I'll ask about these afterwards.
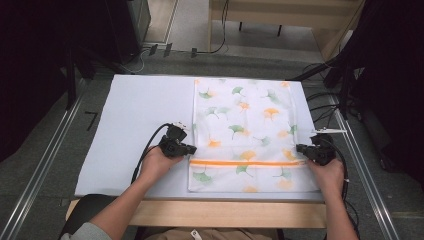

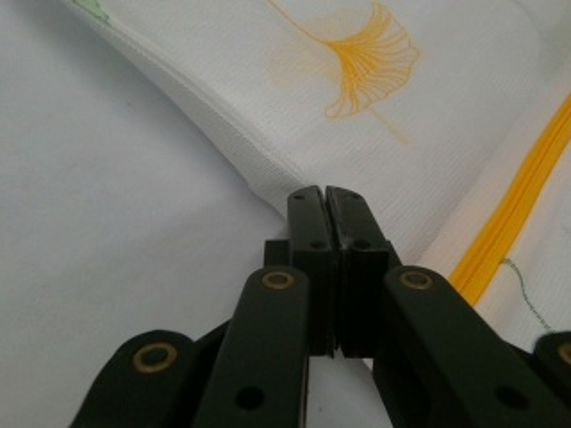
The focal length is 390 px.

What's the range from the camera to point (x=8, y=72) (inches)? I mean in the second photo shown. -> 4.3
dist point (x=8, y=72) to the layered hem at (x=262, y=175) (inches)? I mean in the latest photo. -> 3.1
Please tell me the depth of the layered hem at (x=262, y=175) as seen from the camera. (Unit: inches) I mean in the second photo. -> 4.1
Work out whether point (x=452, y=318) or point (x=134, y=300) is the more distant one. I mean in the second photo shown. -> point (x=134, y=300)
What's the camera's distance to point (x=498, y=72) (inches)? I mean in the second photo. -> 6.1
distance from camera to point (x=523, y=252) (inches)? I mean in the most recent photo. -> 5.4
